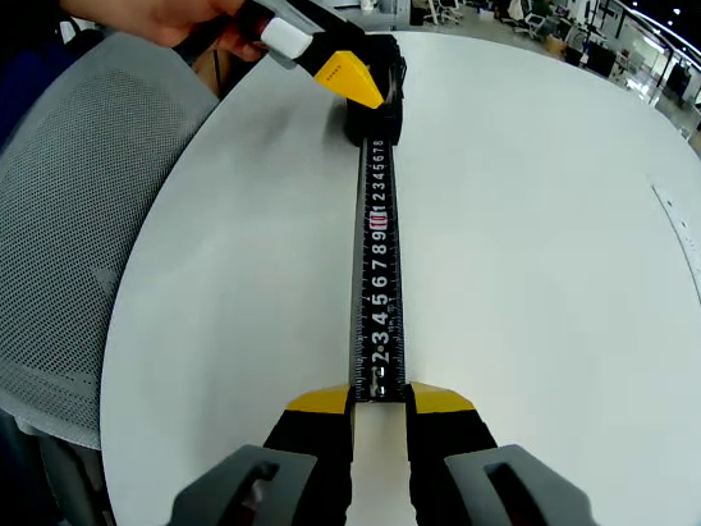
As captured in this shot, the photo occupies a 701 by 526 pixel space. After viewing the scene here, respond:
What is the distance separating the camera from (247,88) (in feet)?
1.027

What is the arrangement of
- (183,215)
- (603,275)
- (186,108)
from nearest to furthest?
(603,275) < (183,215) < (186,108)

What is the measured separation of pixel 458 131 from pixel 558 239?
0.132 metres

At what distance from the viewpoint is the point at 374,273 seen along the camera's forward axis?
0.139 meters

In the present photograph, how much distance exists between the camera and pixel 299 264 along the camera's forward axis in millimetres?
166

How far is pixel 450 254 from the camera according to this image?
0.158m

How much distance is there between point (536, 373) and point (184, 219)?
276 millimetres

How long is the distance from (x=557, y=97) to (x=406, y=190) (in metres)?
0.328

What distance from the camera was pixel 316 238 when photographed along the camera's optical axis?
0.173 m

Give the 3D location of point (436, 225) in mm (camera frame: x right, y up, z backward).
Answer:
(56, 24, -169)

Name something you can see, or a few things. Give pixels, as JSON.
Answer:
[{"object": "mesh chair", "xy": [49, 239]}]

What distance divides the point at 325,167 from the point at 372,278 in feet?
0.365

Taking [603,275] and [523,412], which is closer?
[523,412]

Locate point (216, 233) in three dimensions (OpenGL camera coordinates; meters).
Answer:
(-0.101, 0.021, -0.186)

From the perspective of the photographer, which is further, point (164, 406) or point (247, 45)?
point (247, 45)

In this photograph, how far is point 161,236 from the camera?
19.4 centimetres

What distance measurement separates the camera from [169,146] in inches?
10.23

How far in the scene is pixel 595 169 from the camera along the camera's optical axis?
184 millimetres
